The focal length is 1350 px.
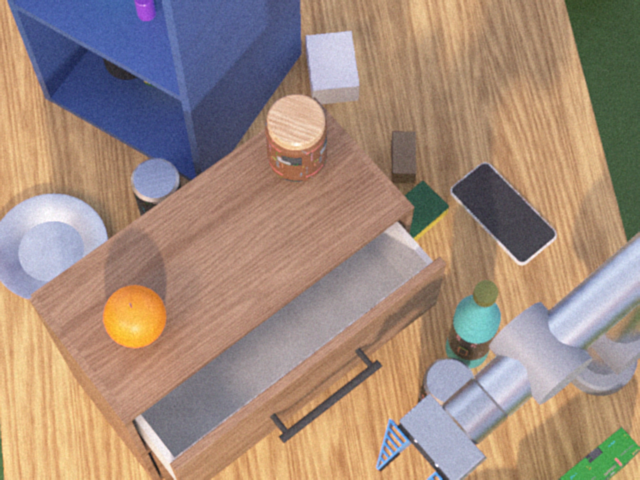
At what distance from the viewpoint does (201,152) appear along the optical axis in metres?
1.871

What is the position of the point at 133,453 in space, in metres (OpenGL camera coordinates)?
(-0.246, -0.282, -1.789)

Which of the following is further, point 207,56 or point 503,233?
point 503,233

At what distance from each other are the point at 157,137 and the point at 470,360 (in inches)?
22.25

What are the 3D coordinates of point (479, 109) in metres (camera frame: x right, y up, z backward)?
(0.239, 0.195, -2.026)

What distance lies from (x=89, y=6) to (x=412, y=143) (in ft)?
1.654

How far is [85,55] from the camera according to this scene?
204.4cm

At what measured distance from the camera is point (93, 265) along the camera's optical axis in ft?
5.194

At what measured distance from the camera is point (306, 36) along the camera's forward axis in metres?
2.019

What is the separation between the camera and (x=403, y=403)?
1.855 meters

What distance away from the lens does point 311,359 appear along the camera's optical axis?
1.552m

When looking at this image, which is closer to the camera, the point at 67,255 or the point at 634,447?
the point at 634,447

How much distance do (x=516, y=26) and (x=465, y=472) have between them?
88.1 cm

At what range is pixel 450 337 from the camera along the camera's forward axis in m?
1.821

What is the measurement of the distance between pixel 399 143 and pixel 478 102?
0.504 feet

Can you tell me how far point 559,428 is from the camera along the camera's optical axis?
72.54 inches

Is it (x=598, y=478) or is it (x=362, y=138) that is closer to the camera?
(x=598, y=478)
